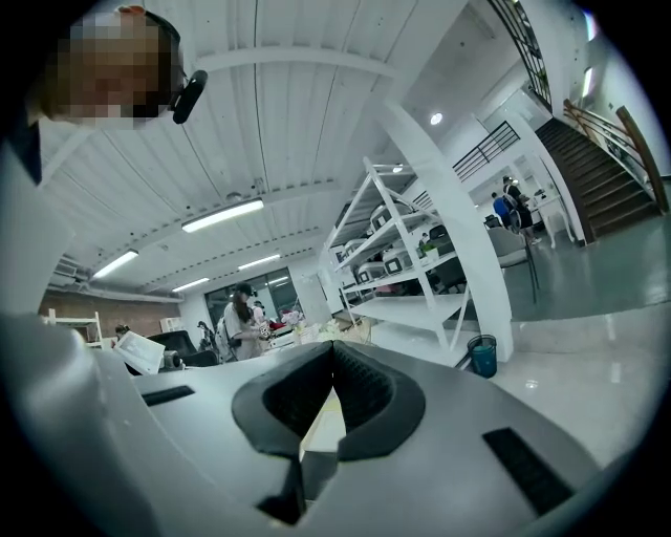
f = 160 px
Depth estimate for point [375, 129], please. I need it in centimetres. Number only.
149.6
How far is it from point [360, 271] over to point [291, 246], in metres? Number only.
3.028
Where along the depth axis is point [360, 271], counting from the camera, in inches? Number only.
83.9
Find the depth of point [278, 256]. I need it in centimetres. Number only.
431.0
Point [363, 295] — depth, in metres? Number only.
5.787
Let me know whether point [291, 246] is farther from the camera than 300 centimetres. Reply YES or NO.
YES
